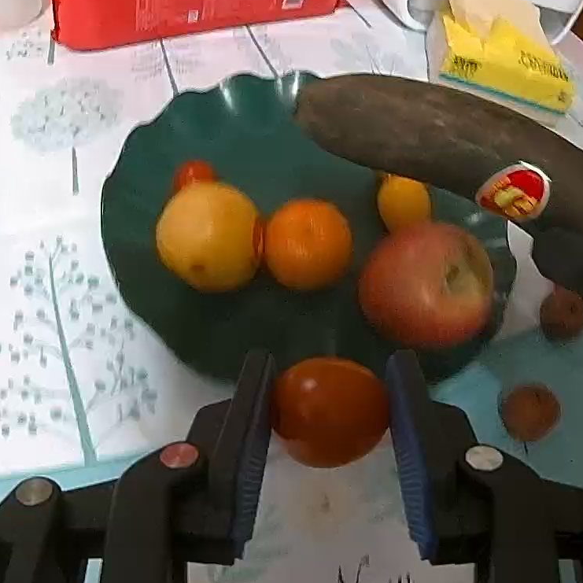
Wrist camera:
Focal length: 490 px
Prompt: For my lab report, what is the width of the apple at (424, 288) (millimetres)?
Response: About 66 mm

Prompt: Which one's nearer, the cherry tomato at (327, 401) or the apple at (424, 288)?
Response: The cherry tomato

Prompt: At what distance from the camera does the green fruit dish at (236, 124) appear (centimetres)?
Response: About 31.6 cm

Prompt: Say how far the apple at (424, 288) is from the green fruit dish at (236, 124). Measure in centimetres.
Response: About 17.9 cm

